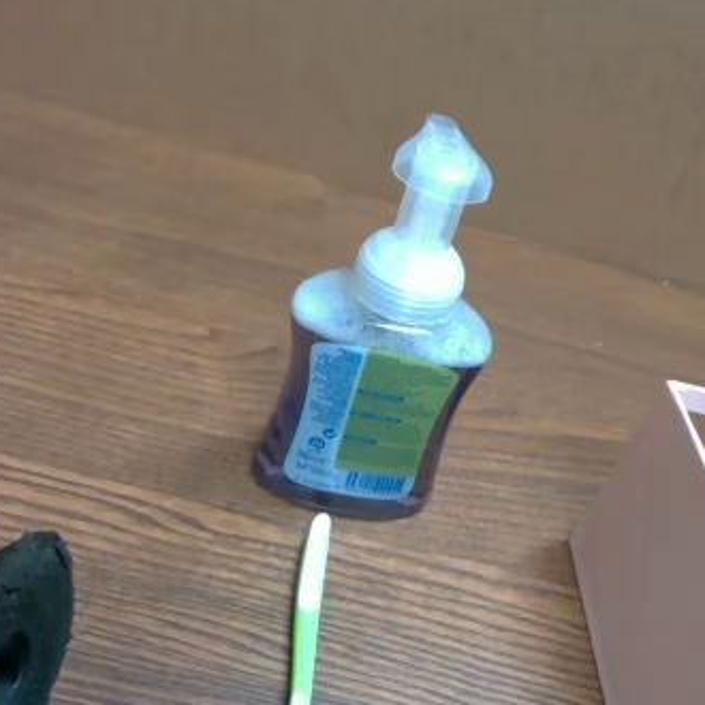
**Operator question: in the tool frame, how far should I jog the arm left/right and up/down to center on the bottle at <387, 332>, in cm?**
1.1 centimetres left / 4.4 centimetres down

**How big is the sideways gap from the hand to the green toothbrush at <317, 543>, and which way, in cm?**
4.0 centimetres left

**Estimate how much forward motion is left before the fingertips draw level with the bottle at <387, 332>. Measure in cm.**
15.8 centimetres

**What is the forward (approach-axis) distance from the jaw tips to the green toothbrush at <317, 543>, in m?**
0.144 metres

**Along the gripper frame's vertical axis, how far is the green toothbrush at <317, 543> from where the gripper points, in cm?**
13.3 centimetres down

